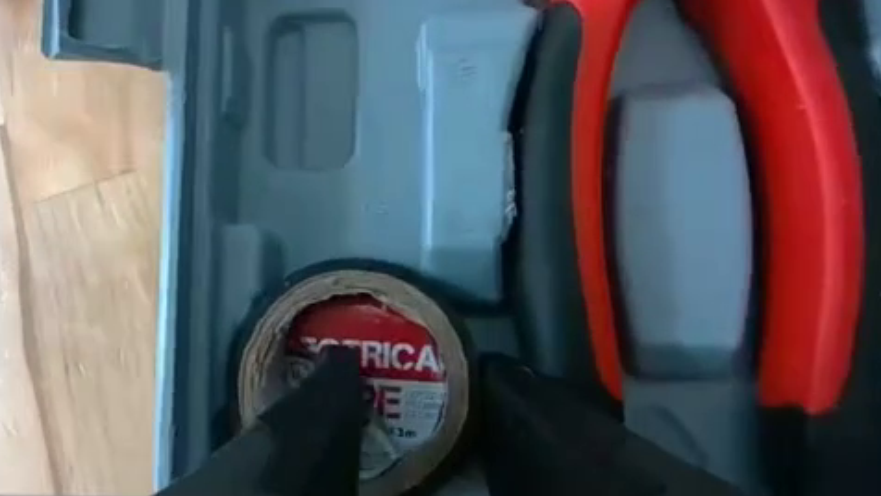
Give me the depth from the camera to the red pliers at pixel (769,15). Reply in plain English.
Looking through the camera, the red pliers at pixel (769,15) are about 8.6 cm away.
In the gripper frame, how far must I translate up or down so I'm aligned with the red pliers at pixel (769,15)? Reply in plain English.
The TCP, moving up or down in the tool frame to center on the red pliers at pixel (769,15), needs to go 6.1 cm up.
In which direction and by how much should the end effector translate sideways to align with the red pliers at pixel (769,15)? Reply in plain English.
With respect to the gripper tips, the lateral displacement of the red pliers at pixel (769,15) is 4.8 cm to the right.
